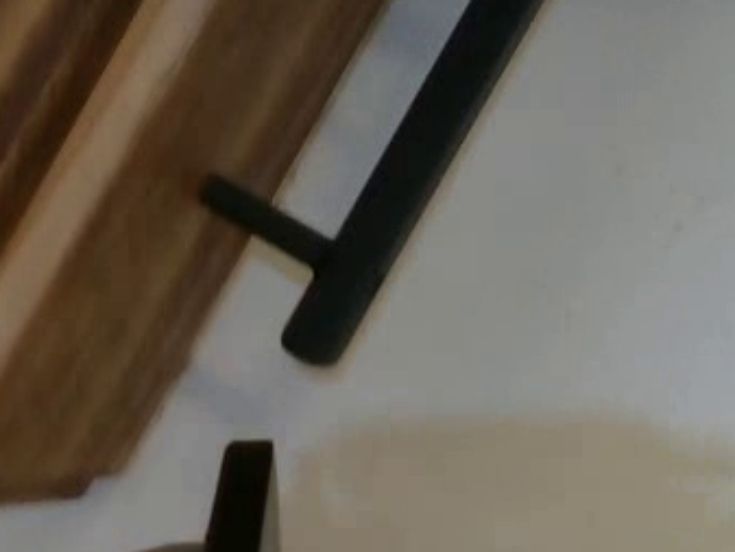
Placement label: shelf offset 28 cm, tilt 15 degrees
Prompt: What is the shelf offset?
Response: 28 cm

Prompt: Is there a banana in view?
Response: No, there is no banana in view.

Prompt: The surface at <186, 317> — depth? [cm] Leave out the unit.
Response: 40.5

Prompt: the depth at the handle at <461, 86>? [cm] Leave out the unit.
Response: 35.0

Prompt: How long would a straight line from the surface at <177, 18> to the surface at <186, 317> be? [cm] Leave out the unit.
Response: 11.7

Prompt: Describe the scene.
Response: A brown wooden piece with a dark bar handle attached to it lies diagonally against a pale, plain surface. A dark, narrow object pokes up from the bottom edge, near a tan patch on the surface. The picture is somewhat blurry.

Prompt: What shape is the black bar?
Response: Long, straight and rod-like

